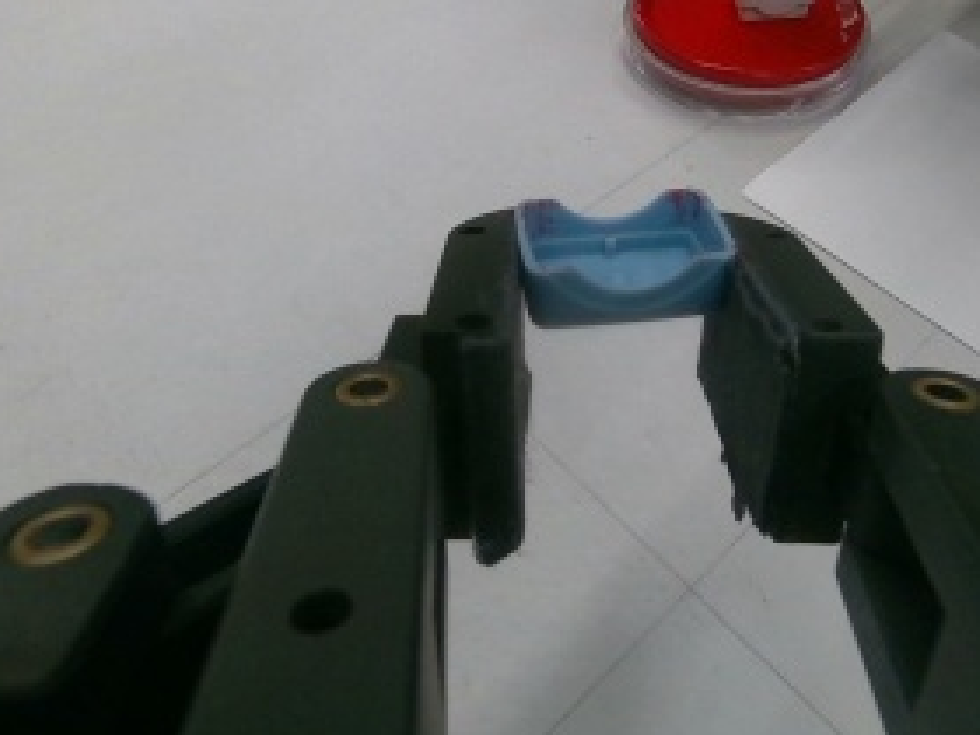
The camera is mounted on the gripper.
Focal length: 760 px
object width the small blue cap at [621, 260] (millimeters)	12
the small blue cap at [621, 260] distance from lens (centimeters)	8.6
